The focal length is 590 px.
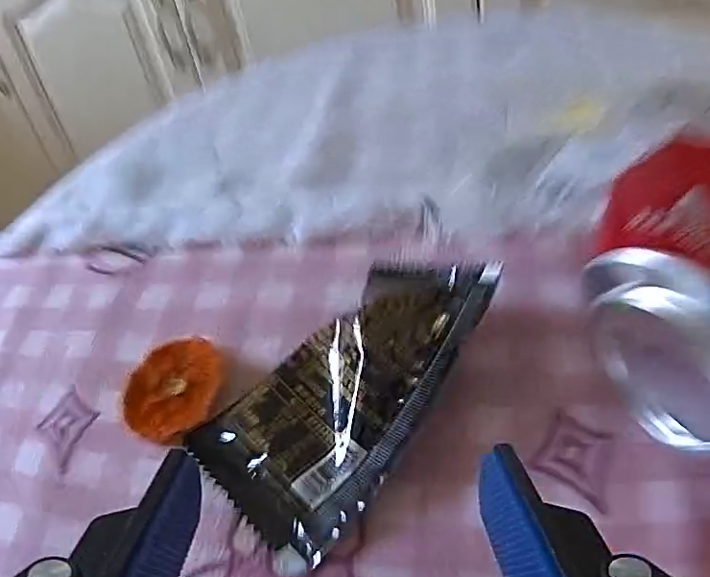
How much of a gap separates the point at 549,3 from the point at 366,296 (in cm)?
57.7

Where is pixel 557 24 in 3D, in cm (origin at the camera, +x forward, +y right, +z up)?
(32.4, 12.5, 16.3)

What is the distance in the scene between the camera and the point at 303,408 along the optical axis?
163 millimetres

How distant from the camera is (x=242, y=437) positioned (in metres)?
0.161

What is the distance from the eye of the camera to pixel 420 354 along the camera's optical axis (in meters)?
0.160

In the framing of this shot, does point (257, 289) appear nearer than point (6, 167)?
Yes

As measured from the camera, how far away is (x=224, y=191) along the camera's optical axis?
250 millimetres

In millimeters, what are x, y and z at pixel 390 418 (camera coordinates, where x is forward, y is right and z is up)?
(155, 9, -34)

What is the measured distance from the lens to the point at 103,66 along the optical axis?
2.748ft

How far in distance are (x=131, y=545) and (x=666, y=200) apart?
0.134 meters

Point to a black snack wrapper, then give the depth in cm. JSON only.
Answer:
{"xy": [356, 389], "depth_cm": 16.1}

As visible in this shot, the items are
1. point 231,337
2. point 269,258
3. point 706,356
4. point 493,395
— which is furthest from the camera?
point 269,258

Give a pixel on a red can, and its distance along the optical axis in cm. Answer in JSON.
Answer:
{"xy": [701, 254], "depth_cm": 11.3}

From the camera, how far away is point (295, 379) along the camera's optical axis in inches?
6.62

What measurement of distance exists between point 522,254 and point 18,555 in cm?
19.4

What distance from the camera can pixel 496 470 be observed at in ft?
0.350

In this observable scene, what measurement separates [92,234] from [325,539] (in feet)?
0.565

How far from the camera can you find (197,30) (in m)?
0.751

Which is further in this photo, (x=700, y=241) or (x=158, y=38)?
(x=158, y=38)
